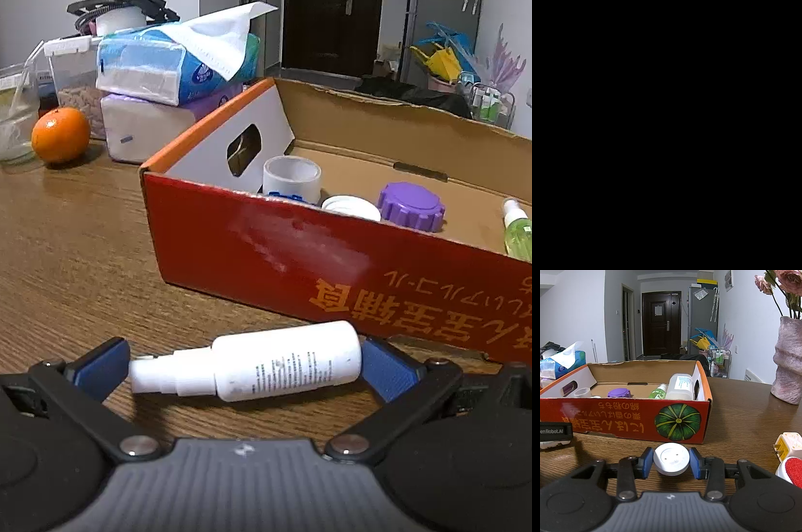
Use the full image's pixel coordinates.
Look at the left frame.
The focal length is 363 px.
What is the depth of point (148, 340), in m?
0.177
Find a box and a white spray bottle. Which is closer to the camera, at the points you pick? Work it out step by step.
Box: pixel (345, 267), depth ≈ 15.4 cm
White spray bottle: pixel (272, 361), depth ≈ 13.4 cm
Compare the depths: 13.4 < 15.4
Closer to the camera: white spray bottle
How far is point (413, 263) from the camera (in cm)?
14.0
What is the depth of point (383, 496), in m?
0.044
